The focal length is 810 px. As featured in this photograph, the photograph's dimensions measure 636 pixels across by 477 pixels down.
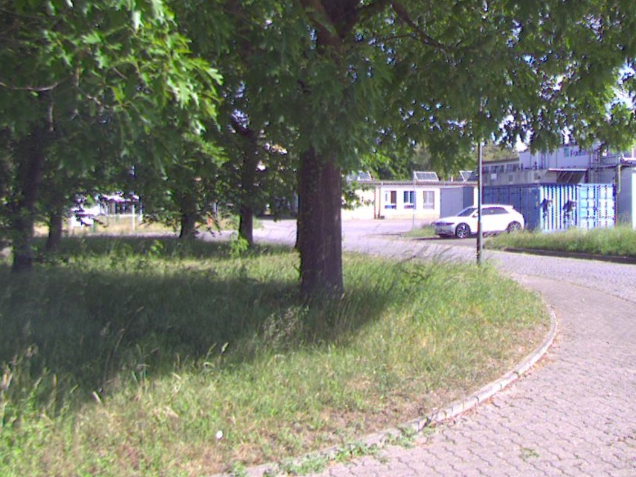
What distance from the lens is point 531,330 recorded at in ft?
28.3

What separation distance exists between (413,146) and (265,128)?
186 centimetres

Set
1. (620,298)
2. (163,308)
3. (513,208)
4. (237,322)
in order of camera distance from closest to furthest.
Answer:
(237,322), (163,308), (620,298), (513,208)

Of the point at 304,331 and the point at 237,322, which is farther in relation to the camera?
the point at 304,331

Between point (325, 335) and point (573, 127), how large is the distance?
3.11 meters

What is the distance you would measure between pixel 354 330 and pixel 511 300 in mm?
3408

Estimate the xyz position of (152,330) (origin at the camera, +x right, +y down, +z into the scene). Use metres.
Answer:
(-1.42, 0.76, 7.17)

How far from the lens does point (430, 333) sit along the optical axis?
309 inches

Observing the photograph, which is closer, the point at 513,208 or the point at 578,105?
the point at 578,105

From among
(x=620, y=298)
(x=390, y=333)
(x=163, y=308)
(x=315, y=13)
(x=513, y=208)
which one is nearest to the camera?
(x=315, y=13)

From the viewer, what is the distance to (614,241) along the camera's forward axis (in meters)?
25.9

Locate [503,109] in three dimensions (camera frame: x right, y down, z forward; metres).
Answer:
(1.80, -1.20, 7.71)

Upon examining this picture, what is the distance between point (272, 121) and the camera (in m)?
5.68

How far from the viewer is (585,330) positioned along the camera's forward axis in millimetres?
9122

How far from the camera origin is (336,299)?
8.88m

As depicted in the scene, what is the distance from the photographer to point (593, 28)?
25.8ft

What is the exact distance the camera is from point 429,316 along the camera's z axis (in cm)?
764

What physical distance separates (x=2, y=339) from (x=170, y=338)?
1349 millimetres

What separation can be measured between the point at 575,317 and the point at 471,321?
2.27 metres

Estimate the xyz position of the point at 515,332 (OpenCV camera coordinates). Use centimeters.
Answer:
(204, 93, 829)

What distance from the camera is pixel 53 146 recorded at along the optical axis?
466 centimetres

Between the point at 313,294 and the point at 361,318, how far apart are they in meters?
0.75

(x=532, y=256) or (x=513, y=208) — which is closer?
(x=532, y=256)
